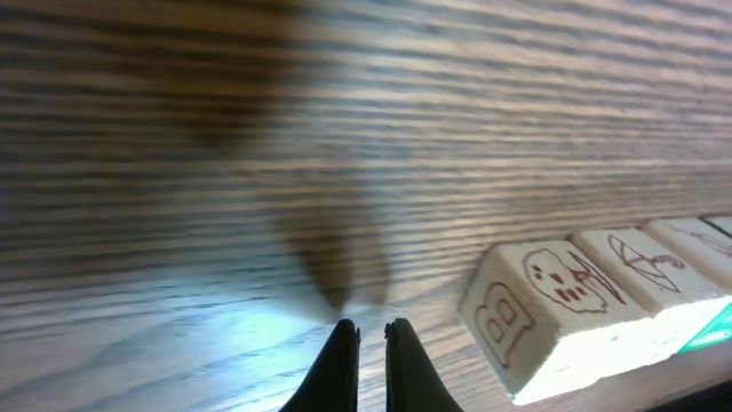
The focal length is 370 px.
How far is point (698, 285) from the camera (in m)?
0.101
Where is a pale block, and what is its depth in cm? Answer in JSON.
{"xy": [555, 322], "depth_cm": 8.5}
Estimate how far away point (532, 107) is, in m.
0.079
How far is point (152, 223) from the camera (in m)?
0.066
